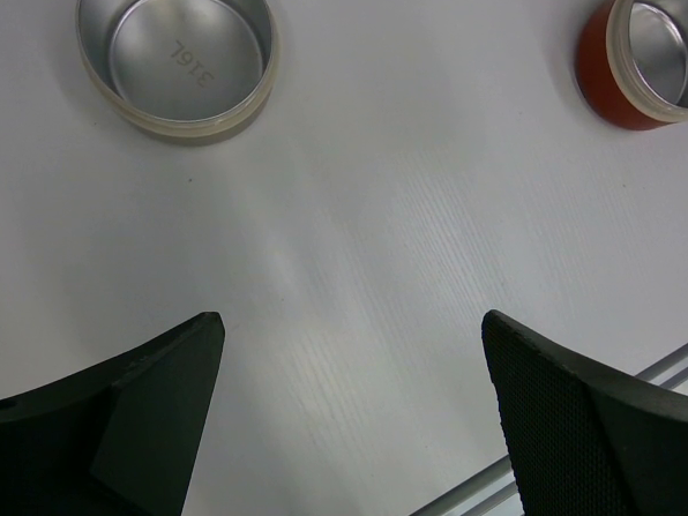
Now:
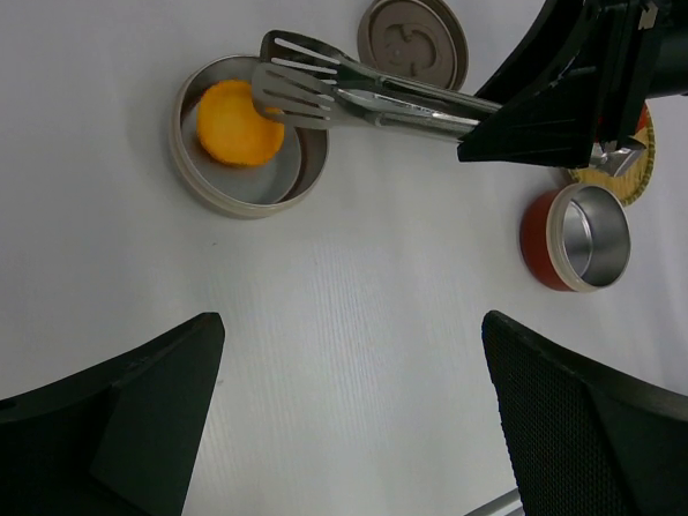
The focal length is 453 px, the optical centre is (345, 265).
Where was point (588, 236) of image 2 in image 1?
[678, 41]
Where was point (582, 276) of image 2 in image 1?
[677, 101]
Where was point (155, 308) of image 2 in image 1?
[145, 264]
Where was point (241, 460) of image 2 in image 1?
[281, 401]
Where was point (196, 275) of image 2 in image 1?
[178, 219]
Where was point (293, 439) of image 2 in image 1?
[334, 370]
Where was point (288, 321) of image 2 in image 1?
[294, 245]
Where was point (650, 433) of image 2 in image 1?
on the gripper
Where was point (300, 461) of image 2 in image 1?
[348, 392]
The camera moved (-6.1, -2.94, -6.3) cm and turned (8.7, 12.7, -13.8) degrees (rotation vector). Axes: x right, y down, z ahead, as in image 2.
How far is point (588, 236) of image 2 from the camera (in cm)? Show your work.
In image 1: (678, 41)
Lens distortion: small
Without the rotation = (678, 41) rotated by (-8.7, -12.7, 13.8) degrees = (561, 202)
Shift in y = 202 - 236 = -34 px
Pixels from centre = 202 - 265 = -63 px
Depth = (focal length × move down - pixels from centre × move ahead) / shift = (453 × (-2.94) - (-63) × (-6.3)) / (-34) = (-1331.82 - 396.9) / (-34) = -1728.72 / (-34) = 50.8 cm
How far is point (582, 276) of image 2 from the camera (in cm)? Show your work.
In image 1: (677, 101)
Lens distortion: small
Without the rotation = (677, 101) rotated by (-8.7, -12.7, 13.8) degrees = (553, 249)
Shift in x = 553 - 582 = -29 px
Pixels from centre = 553 - 345 = 208 px
Depth = (focal length × move right - pixels from centre × move ahead) / shift = (453 × (-6.1) - 208 × (-6.3)) / (-29) = (-2763.3 - (-1310.4)) / (-29) = -1452.9 / (-29) = 50.1 cm
